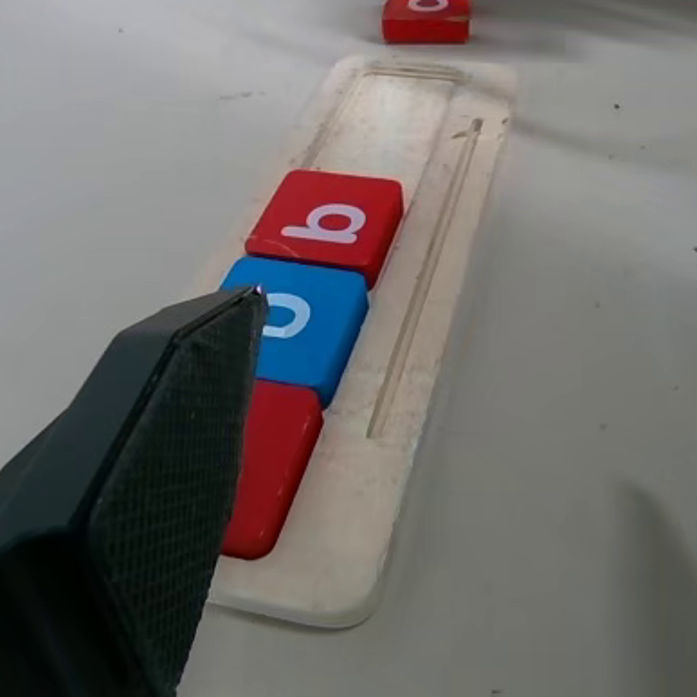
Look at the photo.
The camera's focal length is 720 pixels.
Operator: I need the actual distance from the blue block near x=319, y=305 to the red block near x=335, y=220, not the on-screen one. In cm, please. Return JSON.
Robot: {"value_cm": 2.7}
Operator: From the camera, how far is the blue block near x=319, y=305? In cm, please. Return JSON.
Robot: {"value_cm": 14.8}
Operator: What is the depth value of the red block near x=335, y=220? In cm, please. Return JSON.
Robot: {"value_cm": 16.8}
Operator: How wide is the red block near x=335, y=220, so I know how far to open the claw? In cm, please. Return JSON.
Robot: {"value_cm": 3.2}
